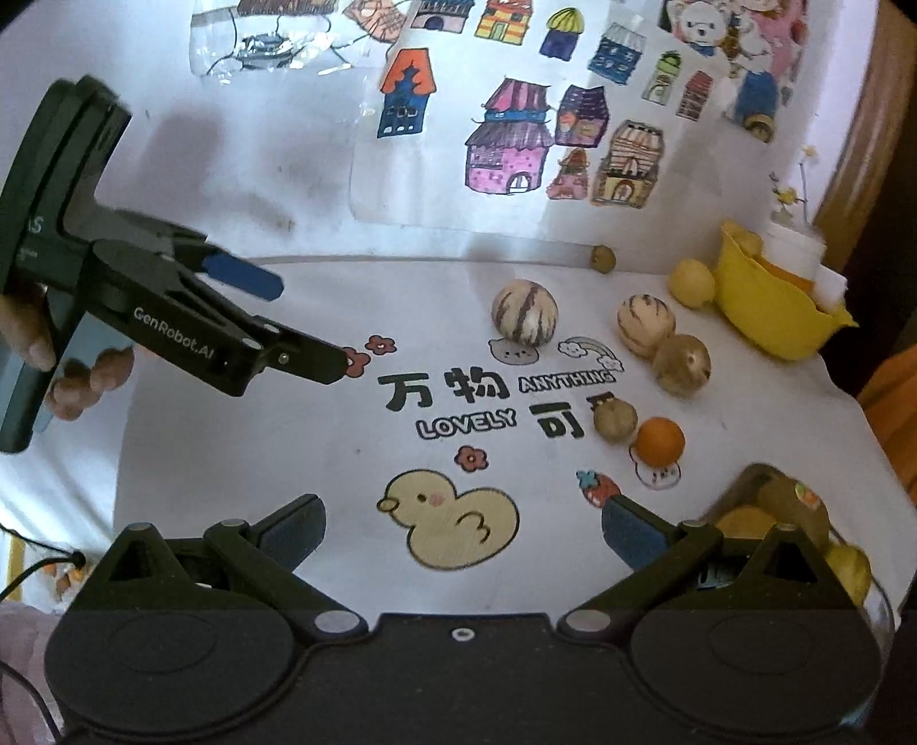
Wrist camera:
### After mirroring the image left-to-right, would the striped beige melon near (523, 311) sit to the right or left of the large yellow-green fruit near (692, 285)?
right

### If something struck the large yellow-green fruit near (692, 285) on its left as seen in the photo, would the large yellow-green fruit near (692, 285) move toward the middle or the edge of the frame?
the edge

